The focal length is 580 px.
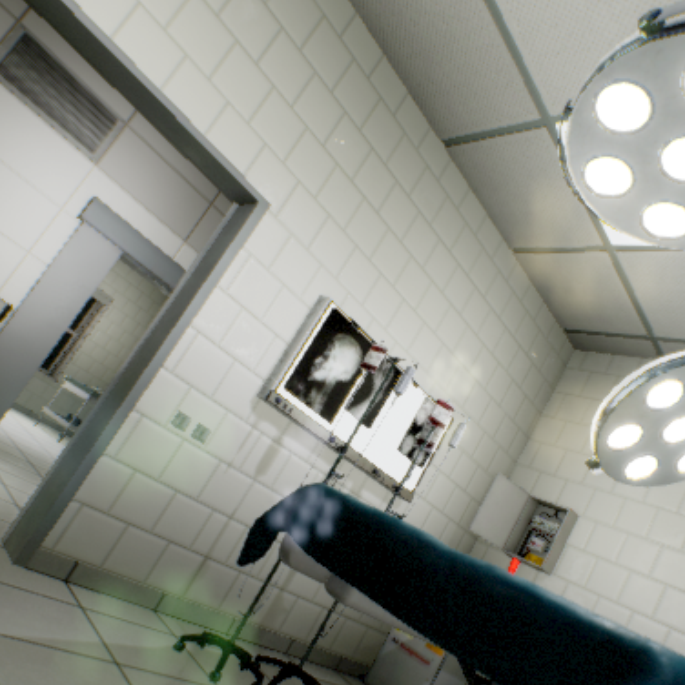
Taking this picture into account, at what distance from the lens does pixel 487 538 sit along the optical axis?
4206mm

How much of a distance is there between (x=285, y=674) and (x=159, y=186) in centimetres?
486

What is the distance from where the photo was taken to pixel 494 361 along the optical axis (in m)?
4.51

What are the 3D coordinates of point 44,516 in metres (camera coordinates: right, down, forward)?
(-1.36, 0.81, 2.70)

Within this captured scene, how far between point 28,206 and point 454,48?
3.98 m

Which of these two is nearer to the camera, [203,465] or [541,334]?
[203,465]

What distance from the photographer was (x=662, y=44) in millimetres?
1269

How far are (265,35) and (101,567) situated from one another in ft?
9.03

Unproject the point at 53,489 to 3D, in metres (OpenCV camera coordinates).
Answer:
(-1.36, 0.72, 2.82)

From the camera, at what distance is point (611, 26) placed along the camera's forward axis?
2703 millimetres

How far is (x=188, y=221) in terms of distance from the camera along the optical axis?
6.35m

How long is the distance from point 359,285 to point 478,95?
4.02 ft

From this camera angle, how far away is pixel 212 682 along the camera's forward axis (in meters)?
2.42

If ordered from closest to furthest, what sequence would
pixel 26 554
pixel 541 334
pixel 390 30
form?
1. pixel 26 554
2. pixel 390 30
3. pixel 541 334

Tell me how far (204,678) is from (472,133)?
10.9ft

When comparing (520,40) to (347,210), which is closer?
(520,40)

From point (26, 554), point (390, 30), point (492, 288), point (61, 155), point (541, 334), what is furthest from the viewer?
point (61, 155)

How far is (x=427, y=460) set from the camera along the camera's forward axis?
13.2 ft

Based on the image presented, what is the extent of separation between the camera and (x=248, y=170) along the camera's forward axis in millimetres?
3190

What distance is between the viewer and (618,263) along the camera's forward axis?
392cm

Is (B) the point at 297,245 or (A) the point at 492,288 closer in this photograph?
(B) the point at 297,245

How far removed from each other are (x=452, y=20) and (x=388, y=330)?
1.67m

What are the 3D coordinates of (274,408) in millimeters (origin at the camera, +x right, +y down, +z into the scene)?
(-381, 401, 3377)
